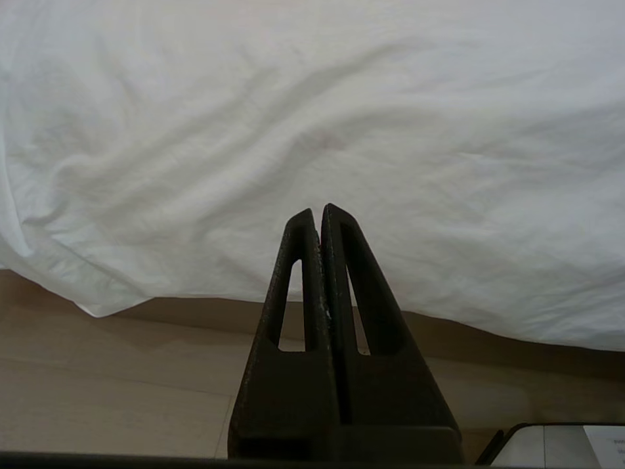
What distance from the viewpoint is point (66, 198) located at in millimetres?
441

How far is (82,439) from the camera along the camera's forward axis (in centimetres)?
70.5

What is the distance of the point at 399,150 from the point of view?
14.66 inches

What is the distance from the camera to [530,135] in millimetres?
359

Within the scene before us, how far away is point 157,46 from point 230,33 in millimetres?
72

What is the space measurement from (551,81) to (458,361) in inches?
22.45

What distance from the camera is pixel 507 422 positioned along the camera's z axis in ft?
2.390

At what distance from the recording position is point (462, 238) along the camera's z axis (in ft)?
1.264

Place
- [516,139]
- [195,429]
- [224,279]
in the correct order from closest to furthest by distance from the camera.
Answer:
[516,139] < [224,279] < [195,429]

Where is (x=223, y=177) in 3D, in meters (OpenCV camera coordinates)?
(-0.084, -0.054, 0.400)

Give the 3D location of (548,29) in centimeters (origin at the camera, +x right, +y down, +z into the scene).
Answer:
(19.0, -16.6, 36.5)

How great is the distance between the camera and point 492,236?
38.1 cm

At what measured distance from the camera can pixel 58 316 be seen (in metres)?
0.864

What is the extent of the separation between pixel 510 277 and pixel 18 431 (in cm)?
81.4

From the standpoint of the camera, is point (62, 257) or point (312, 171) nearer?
point (312, 171)

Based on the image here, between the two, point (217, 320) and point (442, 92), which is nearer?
point (442, 92)

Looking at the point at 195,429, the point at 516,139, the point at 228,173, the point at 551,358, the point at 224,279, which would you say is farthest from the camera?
the point at 551,358

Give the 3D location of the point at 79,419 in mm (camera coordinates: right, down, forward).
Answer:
(-412, 327, 727)

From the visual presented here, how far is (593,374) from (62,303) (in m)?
1.035

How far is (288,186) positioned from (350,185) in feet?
0.188

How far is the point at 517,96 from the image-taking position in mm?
356

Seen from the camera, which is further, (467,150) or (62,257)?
(62,257)

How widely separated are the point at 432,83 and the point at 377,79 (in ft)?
0.145
